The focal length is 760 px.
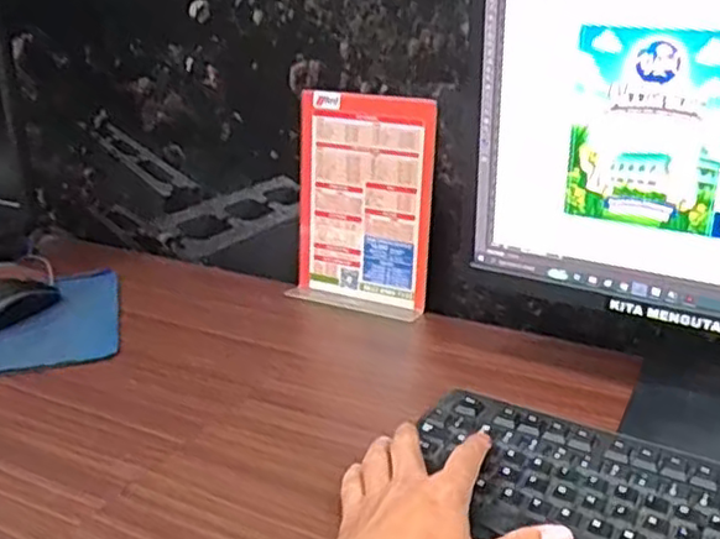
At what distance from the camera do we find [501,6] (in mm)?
563

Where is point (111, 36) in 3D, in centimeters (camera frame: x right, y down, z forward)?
(-28.4, -26.8, 89.9)

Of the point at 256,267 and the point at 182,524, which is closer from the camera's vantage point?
the point at 182,524

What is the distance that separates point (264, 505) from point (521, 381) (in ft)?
0.873

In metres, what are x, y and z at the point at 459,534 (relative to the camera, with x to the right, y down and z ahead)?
(0.053, 0.140, 0.398)

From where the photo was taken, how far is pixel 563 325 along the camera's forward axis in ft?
2.448

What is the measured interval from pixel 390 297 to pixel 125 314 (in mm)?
268

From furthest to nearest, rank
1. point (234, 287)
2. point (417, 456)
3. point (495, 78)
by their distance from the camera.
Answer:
point (234, 287), point (495, 78), point (417, 456)

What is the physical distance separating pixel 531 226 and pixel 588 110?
0.104 meters

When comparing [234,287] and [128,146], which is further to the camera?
[128,146]

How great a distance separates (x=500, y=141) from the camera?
23.56 inches

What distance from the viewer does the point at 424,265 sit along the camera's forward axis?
0.765 m

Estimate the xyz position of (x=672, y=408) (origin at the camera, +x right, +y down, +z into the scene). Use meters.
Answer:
(0.240, 0.107, 0.570)

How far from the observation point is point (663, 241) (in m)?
0.548

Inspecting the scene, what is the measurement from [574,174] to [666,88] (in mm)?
90

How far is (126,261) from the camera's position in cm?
92.5

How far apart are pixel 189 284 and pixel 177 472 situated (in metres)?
0.330

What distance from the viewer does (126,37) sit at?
0.882 metres

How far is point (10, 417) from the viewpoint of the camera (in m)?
0.633

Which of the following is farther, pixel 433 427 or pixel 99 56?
pixel 99 56

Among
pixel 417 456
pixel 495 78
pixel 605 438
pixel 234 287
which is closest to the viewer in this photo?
pixel 417 456

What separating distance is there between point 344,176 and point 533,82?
269mm

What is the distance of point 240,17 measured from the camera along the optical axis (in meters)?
0.807
